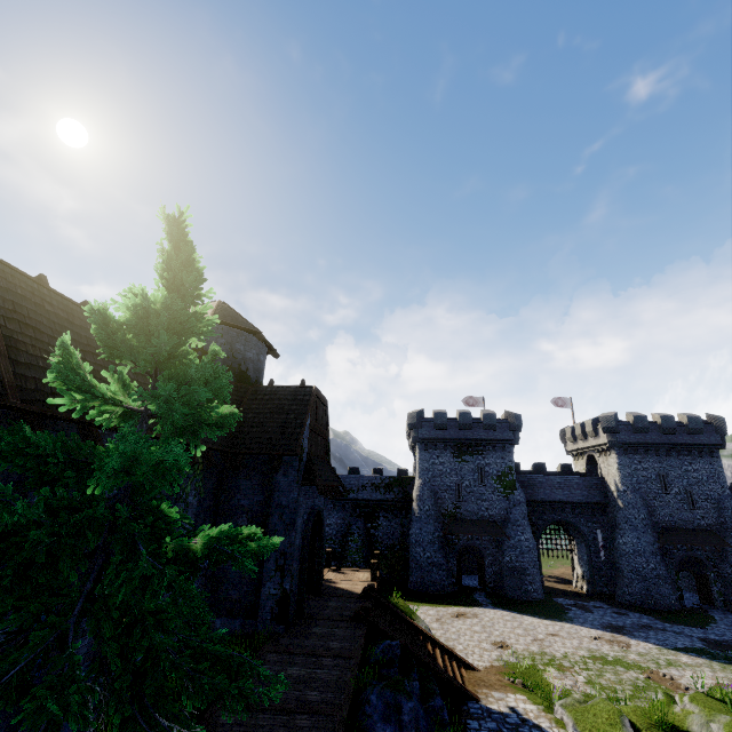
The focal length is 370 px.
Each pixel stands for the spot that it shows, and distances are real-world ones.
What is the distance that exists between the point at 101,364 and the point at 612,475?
44205mm

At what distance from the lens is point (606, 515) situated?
126 feet

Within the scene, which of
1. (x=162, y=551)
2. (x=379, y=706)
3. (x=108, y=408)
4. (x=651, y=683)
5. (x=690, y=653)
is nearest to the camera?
(x=162, y=551)

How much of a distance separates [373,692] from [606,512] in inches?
1566

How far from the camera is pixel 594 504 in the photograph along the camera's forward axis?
38375 mm

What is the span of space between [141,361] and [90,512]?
2.35 metres

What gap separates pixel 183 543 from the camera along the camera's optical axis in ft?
16.2

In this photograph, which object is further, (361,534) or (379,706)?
(361,534)

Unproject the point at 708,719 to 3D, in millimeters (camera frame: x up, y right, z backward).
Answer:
(-10269, 9937, -10617)

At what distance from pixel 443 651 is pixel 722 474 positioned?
3740 centimetres

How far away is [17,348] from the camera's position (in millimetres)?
6789

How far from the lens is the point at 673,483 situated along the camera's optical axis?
3578cm

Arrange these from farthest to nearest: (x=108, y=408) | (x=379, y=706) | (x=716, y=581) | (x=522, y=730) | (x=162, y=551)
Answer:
(x=716, y=581), (x=522, y=730), (x=379, y=706), (x=108, y=408), (x=162, y=551)

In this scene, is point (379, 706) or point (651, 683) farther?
point (651, 683)

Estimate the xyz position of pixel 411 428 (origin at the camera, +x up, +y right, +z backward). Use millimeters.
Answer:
(-6706, 4860, -39375)

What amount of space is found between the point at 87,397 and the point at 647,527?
44.5 meters

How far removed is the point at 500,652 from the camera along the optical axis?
21.0 m

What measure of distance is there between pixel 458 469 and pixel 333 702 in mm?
31240

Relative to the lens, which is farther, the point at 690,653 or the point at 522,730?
the point at 690,653

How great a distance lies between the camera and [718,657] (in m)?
21.5

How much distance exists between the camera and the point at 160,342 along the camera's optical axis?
5.55m

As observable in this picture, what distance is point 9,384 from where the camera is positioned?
20.0 ft

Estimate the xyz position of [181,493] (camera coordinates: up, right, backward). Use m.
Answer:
(-3.90, -5.65, -11.20)
